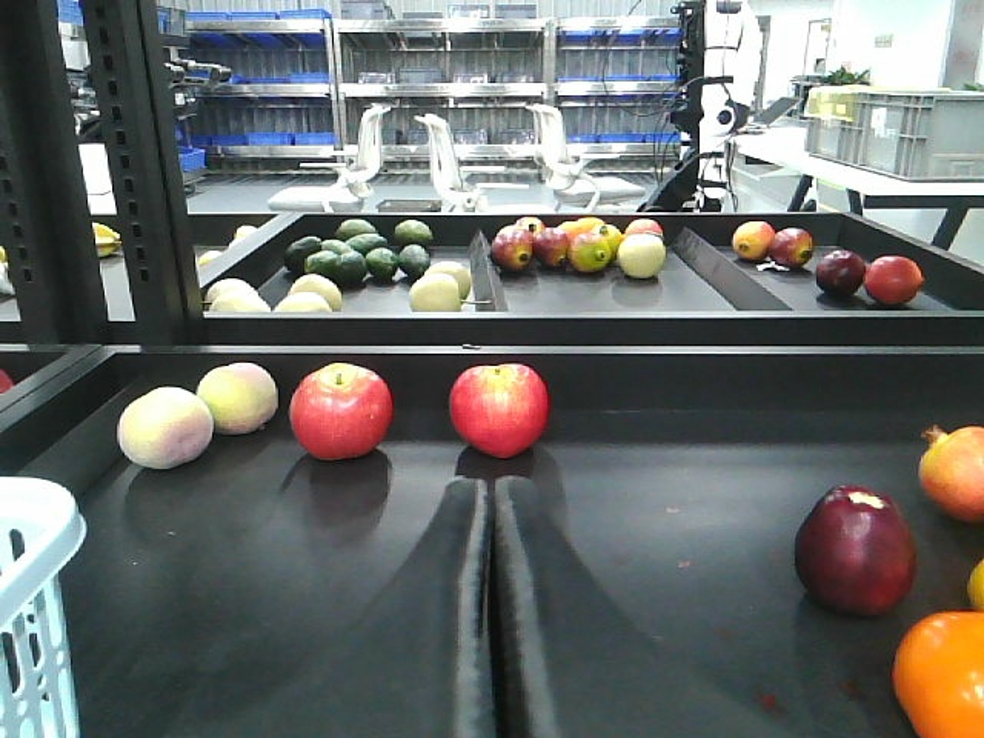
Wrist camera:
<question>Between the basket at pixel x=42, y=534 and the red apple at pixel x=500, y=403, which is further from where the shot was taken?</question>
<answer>The red apple is farther.</answer>
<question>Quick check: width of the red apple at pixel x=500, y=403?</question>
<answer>Roughly 95 mm.</answer>
